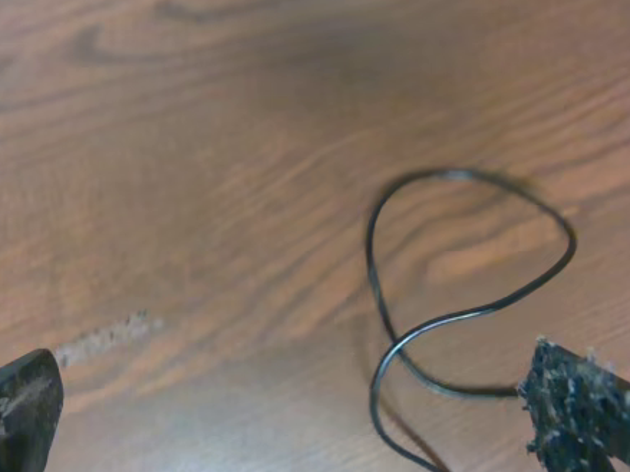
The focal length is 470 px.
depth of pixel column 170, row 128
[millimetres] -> 347
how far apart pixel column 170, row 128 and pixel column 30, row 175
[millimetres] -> 114
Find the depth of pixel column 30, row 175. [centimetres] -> 34.2
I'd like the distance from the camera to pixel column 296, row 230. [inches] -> 13.2
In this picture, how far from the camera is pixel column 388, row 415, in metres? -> 0.316
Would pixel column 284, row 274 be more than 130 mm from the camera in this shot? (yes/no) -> Yes
